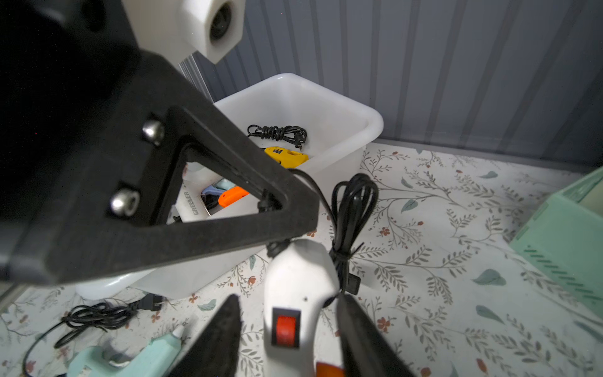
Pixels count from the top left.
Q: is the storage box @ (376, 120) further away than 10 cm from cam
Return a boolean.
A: true
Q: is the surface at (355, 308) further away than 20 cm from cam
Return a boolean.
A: false
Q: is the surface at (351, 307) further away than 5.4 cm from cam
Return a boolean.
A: true
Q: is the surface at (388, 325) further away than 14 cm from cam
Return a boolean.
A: true
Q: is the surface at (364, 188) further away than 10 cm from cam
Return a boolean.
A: true
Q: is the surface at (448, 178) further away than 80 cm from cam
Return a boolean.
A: false
